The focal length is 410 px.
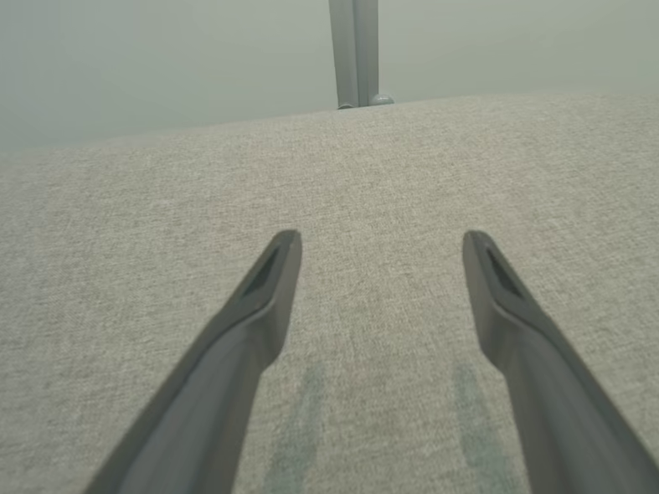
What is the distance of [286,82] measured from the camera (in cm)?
58.9

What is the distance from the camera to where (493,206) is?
18.9 cm

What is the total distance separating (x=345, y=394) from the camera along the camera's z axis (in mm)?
128

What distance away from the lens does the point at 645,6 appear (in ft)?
1.932

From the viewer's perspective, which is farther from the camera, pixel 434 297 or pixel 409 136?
pixel 409 136

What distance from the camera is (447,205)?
193 mm

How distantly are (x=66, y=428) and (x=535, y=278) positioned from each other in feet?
0.542

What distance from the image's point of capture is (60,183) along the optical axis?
24.5 cm

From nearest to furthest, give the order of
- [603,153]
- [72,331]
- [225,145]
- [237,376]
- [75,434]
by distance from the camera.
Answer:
[237,376] → [75,434] → [72,331] → [603,153] → [225,145]

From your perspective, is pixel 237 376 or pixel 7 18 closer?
pixel 237 376

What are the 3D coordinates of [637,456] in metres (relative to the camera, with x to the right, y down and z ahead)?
(0.042, 0.029, 0.053)

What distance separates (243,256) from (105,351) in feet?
0.194

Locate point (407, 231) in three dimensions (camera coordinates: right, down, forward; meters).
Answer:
(0.035, -0.007, 0.181)

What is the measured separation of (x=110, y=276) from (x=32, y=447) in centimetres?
6.8

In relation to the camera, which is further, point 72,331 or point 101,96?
point 101,96

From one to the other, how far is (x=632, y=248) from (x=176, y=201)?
0.701ft

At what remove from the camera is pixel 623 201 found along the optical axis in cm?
18.5

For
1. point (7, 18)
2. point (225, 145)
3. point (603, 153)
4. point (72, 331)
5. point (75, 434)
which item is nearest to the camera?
point (75, 434)

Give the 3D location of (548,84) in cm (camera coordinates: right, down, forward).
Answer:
(37.4, -27.8, 65.4)

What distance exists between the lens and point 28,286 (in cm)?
17.7

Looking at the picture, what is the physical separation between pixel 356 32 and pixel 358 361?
0.546 metres

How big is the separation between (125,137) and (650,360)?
0.320 meters

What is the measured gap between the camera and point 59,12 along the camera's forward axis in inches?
19.27
